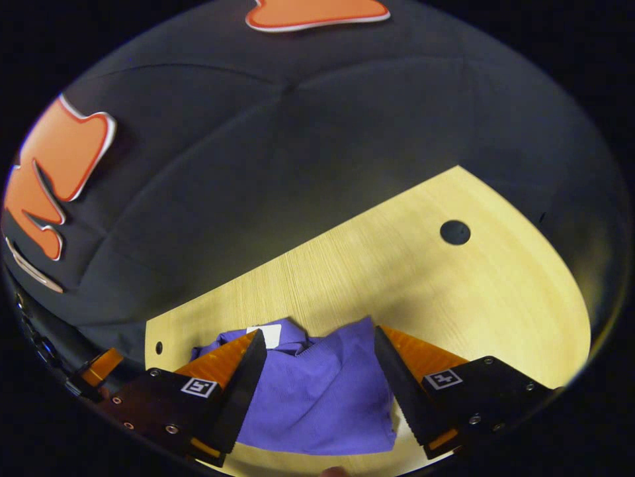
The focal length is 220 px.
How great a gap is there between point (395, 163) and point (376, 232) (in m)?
0.145

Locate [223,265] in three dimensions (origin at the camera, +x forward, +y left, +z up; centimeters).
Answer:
(40.0, 19.2, -6.3)

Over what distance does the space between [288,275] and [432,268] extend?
0.261 m

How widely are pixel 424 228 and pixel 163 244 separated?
1.459 ft

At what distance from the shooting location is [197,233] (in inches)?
11.63

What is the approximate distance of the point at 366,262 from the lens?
0.349 metres

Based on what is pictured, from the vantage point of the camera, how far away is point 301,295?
362 millimetres

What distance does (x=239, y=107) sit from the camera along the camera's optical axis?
0.163 m

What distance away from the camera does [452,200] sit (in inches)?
13.51

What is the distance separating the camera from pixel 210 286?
17.80 inches

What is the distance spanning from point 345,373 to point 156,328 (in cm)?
62.7

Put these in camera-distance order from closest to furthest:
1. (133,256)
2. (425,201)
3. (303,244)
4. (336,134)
(336,134), (133,256), (425,201), (303,244)

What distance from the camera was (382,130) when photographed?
24.3cm

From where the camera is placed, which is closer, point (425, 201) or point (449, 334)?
point (449, 334)

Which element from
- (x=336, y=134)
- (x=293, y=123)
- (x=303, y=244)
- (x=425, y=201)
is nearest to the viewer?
(x=293, y=123)

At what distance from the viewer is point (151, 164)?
0.171m

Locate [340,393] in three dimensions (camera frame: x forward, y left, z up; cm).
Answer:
(21.4, -3.3, -23.6)

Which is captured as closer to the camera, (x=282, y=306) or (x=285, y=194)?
(x=285, y=194)

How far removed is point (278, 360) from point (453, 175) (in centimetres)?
53.2

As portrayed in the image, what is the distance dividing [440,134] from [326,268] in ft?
1.109

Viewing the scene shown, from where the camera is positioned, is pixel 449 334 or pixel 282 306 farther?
pixel 282 306

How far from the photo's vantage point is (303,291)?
36.6cm

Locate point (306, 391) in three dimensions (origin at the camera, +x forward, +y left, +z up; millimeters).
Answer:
(234, 14, -254)
